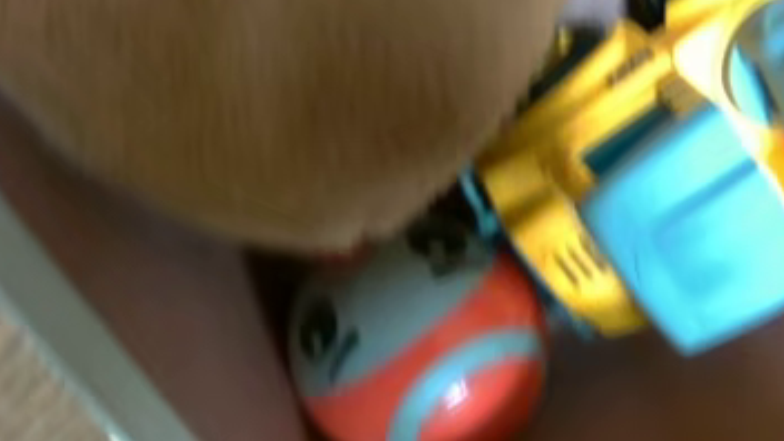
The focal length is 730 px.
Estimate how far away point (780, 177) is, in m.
0.127
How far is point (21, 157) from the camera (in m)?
0.102
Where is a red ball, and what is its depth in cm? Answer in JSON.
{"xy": [419, 328], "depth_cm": 14.4}
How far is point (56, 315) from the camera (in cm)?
9.9
